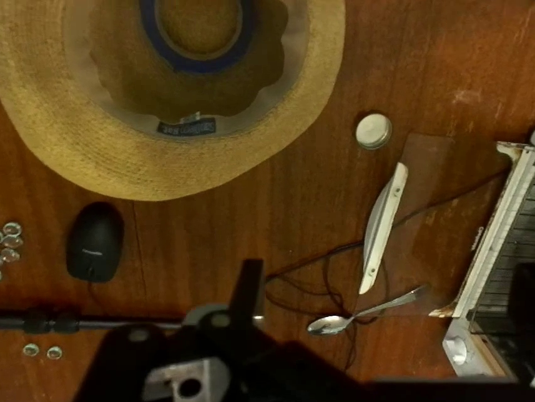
Input: Measured side to side, is the round lid larger than 8.3 centimetres?
Output: No
Input: Tell me the distance from the camera to the spoon. Use cm. Use a full sentence.
Output: The spoon has a depth from the camera of 69.6 centimetres.
Input: distance from camera to the mouse? Use cm. Use a full sentence.
Output: From the viewpoint of this photo, the mouse is 54.1 centimetres away.
Input: Estimate depth: the round lid. Use cm. Use a full sentence.
Output: The z-distance from the camera to the round lid is 55.2 centimetres.
